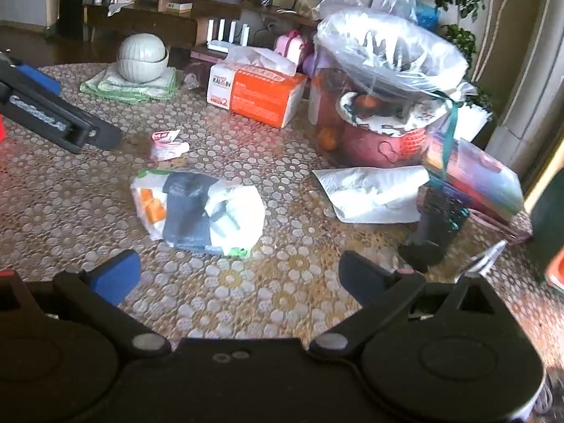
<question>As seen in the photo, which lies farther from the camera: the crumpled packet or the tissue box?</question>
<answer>Between the crumpled packet and the tissue box, the more distant from the lens is the tissue box.</answer>
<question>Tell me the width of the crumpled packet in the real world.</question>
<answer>The span of the crumpled packet from edge to edge is 6.7 centimeters.</answer>
